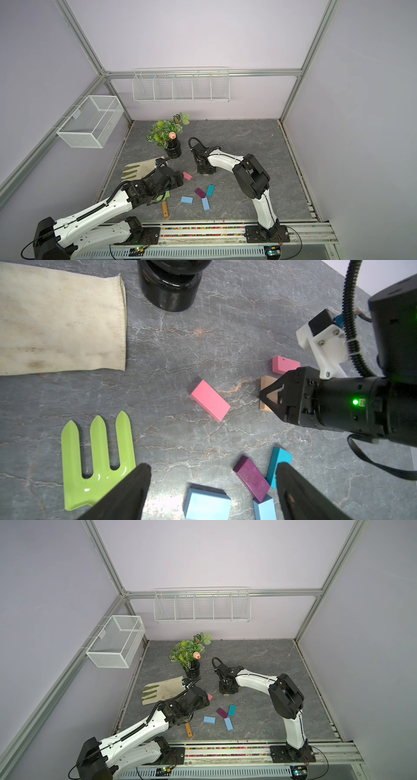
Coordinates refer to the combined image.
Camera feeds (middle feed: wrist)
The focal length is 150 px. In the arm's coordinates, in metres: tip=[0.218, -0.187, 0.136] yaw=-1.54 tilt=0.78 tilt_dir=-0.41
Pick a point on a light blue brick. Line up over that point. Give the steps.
Light blue brick: at (207, 506)
Spot straight below the gripper: (176, 444)
Offset right in the picture ≈ 0.043 m
Offset up in the picture ≈ -0.074 m
Picture right, in the arm's axes = (cos(yaw), sin(yaw)) = (cos(-1.54), sin(-1.54)) = (0.031, -1.000)
Picture up, in the arm's axes = (-sin(yaw), cos(yaw)) = (1.000, 0.031)
Move = offset right × picture right + offset up × picture up = 0.043 × (0.031, -1.000) + (-0.074) × (1.000, 0.031) = (-0.073, -0.045) m
Goal = tip + move = (0.218, -0.187) + (-0.073, -0.045) = (0.145, -0.232) m
Length of the move = √((-0.073)² + (-0.045)²) = 0.086 m
Lined up to begin with (within 0.02 m)? 0.086 ≥ 0.02, so no
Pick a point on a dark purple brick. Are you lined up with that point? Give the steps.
Dark purple brick: at (252, 477)
Spot straight below the gripper: (176, 444)
Offset right in the picture ≈ 0.116 m
Offset up in the picture ≈ -0.049 m
Picture right, in the arm's axes = (cos(yaw), sin(yaw)) = (cos(-1.54), sin(-1.54)) = (0.031, -1.000)
Picture up, in the arm's axes = (-sin(yaw), cos(yaw)) = (1.000, 0.031)
Move = offset right × picture right + offset up × picture up = 0.116 × (0.031, -1.000) + (-0.049) × (1.000, 0.031) = (-0.045, -0.118) m
Goal = tip + move = (0.218, -0.187) + (-0.045, -0.118) = (0.173, -0.305) m
Length of the move = √((-0.045)² + (-0.118)²) = 0.126 m
Lined up (within 0.02 m)? 0.126 ≥ 0.02, so no
